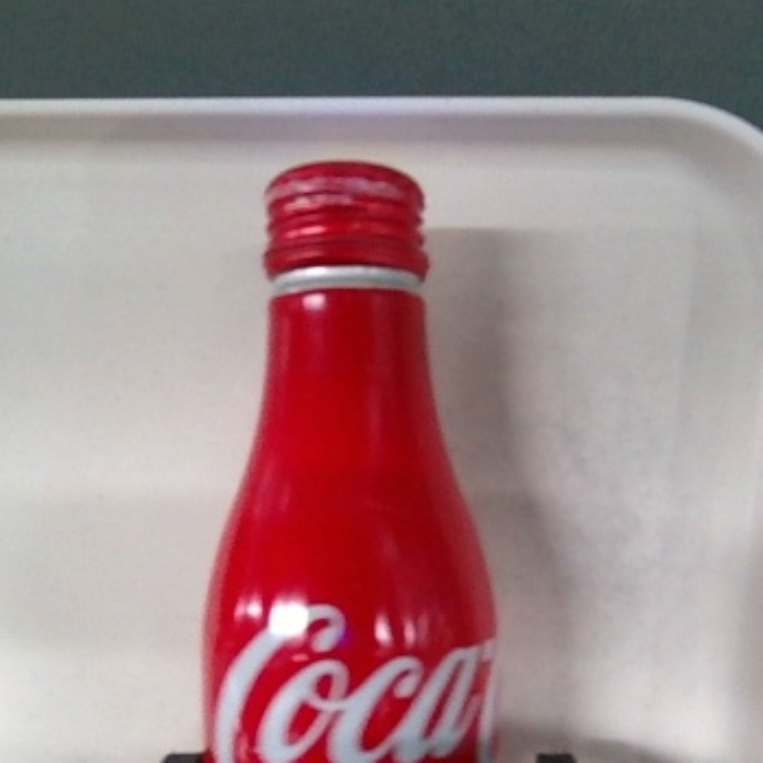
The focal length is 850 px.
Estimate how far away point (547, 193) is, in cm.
17.2
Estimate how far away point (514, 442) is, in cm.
17.4
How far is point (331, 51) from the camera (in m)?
0.180
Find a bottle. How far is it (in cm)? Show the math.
Pixel: (350, 604)
Opposite edges: (210, 593), (490, 593)
Size in pixels = 490 - 210 = 280 px
Actual size ~ 4.4 cm
Distance from the camera = focal length * actual size / size in pixels = 850 * 4.4 / 280 = 13.4 cm
